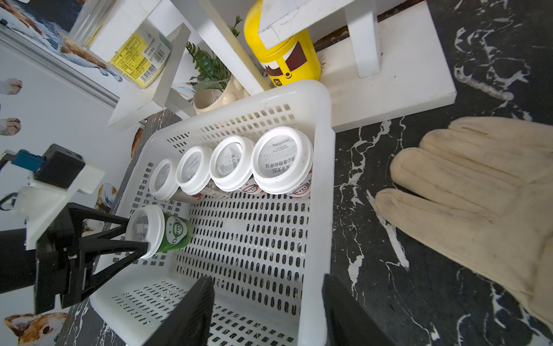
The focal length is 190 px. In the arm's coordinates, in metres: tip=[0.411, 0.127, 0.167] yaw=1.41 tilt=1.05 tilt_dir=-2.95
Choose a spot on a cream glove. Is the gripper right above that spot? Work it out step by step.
Cream glove: pixel (479, 168)
Going straight down, the gripper lands at: (305, 286)
Gap right in the image: about 0.140 m
Gap up in the image: about 0.088 m
Image right, in the arm's axes = (cos(yaw), sin(yaw)) = (cos(1.41), sin(1.41)) = (0.160, 0.987)
Image up, in the arm's axes = (-sin(yaw), cos(yaw)) = (-0.987, 0.160)
Move = gap right * image right + gap up * image up = 0.140 * (0.160, 0.987) + 0.088 * (-0.987, 0.160) = (-0.064, 0.152) m
Target = tip + move = (0.411, 0.127) + (-0.064, 0.152) = (0.347, 0.279) m
Length of the move = sqrt((-0.064)^2 + 0.152^2) = 0.165 m
Lined up (within 0.02 m)? 0.165 >= 0.02, so no
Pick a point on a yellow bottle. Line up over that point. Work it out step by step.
Yellow bottle: pixel (290, 63)
Going straight down, the gripper lands at: (305, 286)
Gap right in the image: about -0.004 m
Gap up in the image: about 0.244 m
Image right, in the arm's axes = (cos(yaw), sin(yaw)) = (cos(1.41), sin(1.41)) = (0.160, 0.987)
Image up, in the arm's axes = (-sin(yaw), cos(yaw)) = (-0.987, 0.160)
Move = gap right * image right + gap up * image up = -0.004 * (0.160, 0.987) + 0.244 * (-0.987, 0.160) = (-0.241, 0.035) m
Target = tip + move = (0.411, 0.127) + (-0.241, 0.035) = (0.170, 0.162) m
Length of the move = sqrt((-0.241)^2 + 0.035^2) = 0.244 m
Lined up before the move (within 0.02 m)? 0.244 >= 0.02, so no
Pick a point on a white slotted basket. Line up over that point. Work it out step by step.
White slotted basket: pixel (248, 245)
Going straight down, the gripper lands at: (305, 286)
Gap right in the image: about -0.123 m
Gap up in the image: about 0.048 m
Image right, in the arm's axes = (cos(yaw), sin(yaw)) = (cos(1.41), sin(1.41)) = (0.160, 0.987)
Image up, in the arm's axes = (-sin(yaw), cos(yaw)) = (-0.987, 0.160)
Move = gap right * image right + gap up * image up = -0.123 * (0.160, 0.987) + 0.048 * (-0.987, 0.160) = (-0.067, -0.114) m
Target = tip + move = (0.411, 0.127) + (-0.067, -0.114) = (0.344, 0.013) m
Length of the move = sqrt((-0.067)^2 + (-0.114)^2) = 0.132 m
Lined up before the move (within 0.02 m)? 0.132 >= 0.02, so no
